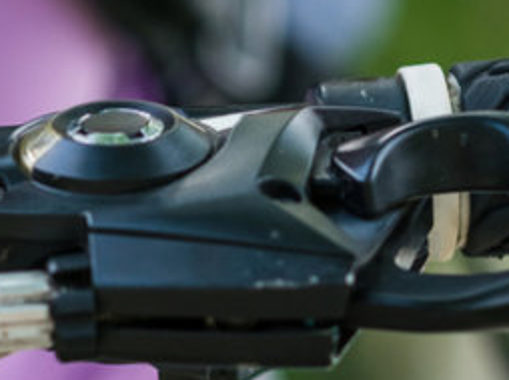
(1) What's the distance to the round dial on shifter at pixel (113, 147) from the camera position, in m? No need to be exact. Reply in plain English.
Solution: The round dial on shifter at pixel (113, 147) sits 0.36 meters from the camera.
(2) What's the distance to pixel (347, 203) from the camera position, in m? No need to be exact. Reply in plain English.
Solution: Pixel (347, 203) sits 0.36 meters from the camera.
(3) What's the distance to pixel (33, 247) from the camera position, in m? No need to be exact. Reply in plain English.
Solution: Pixel (33, 247) sits 0.35 meters from the camera.
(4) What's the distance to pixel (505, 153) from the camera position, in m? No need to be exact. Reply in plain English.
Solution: Pixel (505, 153) sits 0.36 meters from the camera.
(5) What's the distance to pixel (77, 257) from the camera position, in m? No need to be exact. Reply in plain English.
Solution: Pixel (77, 257) sits 0.35 meters from the camera.
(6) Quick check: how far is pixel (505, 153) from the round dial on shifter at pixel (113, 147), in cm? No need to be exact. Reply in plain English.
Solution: Taking depth into account, pixel (505, 153) and the round dial on shifter at pixel (113, 147) are 6 centimeters apart.
